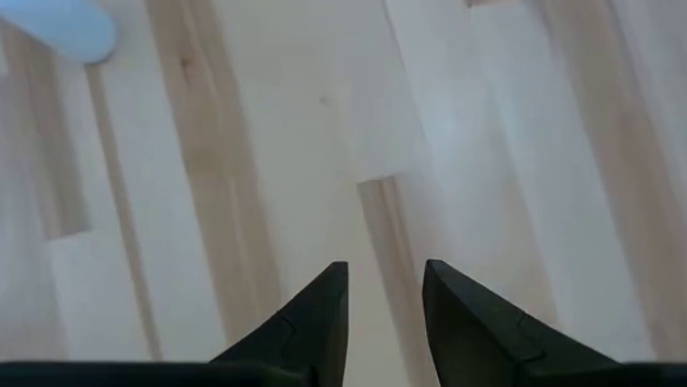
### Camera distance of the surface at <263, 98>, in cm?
That's 23.5 centimetres.

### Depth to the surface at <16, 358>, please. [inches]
That's 8.8 inches.

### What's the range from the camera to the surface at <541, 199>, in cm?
Approximately 22.3 centimetres.

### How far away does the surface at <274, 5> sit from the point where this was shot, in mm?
That's 240 millimetres.

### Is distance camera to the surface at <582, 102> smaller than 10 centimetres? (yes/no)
No

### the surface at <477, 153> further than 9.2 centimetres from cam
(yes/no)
Yes

